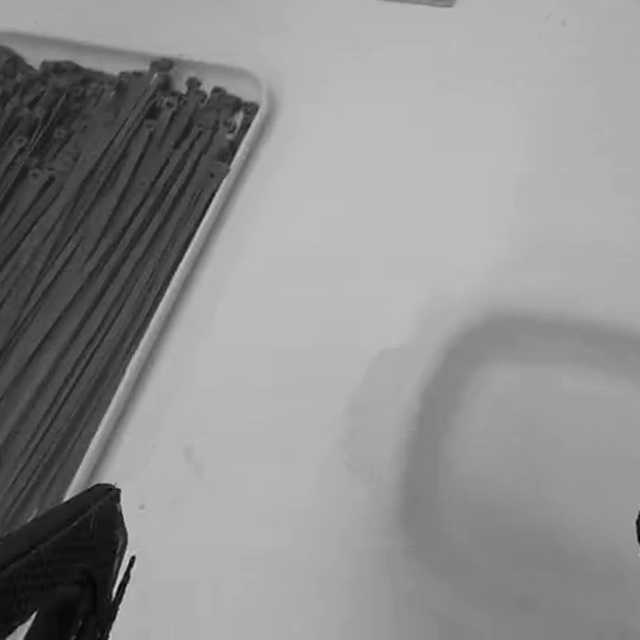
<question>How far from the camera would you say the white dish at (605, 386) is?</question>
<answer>27.4 cm</answer>
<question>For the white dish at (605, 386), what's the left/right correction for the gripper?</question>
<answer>11.0 cm to the right</answer>
